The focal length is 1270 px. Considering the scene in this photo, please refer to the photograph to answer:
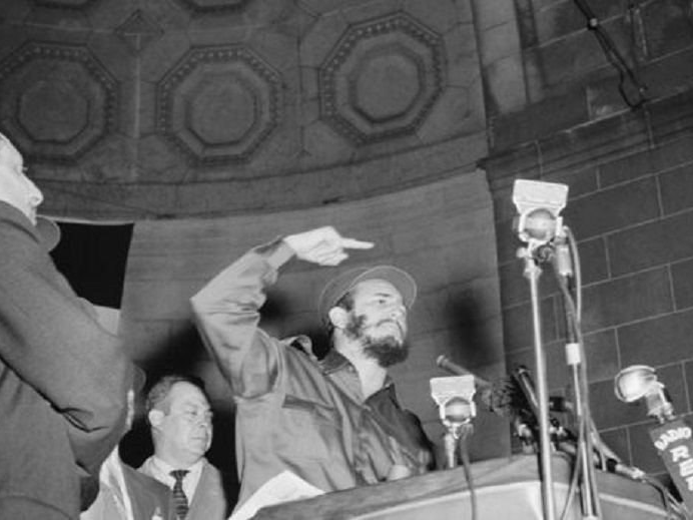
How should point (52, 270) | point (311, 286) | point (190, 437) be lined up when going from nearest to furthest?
point (52, 270)
point (190, 437)
point (311, 286)

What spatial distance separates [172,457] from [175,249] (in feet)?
9.81

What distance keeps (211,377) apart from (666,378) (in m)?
3.12

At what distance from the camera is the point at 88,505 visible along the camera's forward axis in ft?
10.1

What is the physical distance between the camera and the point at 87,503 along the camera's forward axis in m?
3.04

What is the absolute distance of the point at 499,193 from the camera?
8001 millimetres

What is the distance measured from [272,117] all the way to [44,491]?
7.00 metres

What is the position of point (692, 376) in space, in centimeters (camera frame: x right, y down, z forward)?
(185, 62, 681)

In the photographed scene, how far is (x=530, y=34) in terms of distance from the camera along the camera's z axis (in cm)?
847

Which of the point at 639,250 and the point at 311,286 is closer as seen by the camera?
the point at 639,250

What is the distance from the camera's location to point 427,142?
29.3 feet

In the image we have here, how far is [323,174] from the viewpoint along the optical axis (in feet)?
29.9

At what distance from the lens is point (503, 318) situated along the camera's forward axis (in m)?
7.79

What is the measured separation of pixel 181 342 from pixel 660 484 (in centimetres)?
547

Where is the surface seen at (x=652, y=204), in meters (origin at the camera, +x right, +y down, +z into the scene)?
(1.78, -0.32, 7.41)

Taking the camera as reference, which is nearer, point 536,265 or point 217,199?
point 536,265

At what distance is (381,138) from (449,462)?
5063 mm

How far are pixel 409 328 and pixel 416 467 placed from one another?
3241 millimetres

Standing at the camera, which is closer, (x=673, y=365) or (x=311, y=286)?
(x=673, y=365)

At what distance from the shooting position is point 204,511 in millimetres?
5962

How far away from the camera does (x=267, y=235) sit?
29.3ft

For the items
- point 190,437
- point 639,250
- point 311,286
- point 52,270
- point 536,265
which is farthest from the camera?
point 311,286

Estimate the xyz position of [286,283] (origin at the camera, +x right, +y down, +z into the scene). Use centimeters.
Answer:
(-41, 16, 882)
